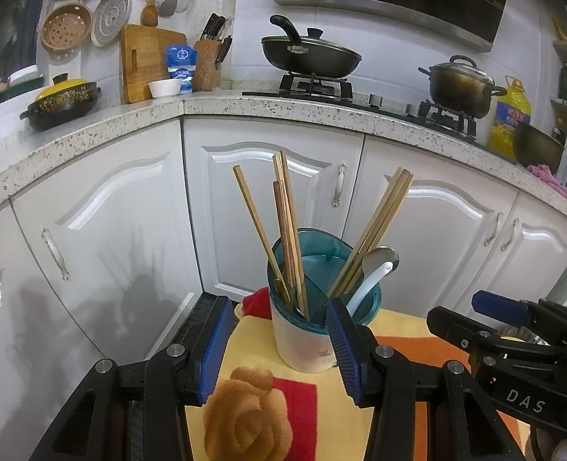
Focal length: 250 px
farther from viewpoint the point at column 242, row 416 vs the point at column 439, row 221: The point at column 439, row 221
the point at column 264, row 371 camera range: 27.4 cm
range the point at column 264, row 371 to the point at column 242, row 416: 6.7 cm
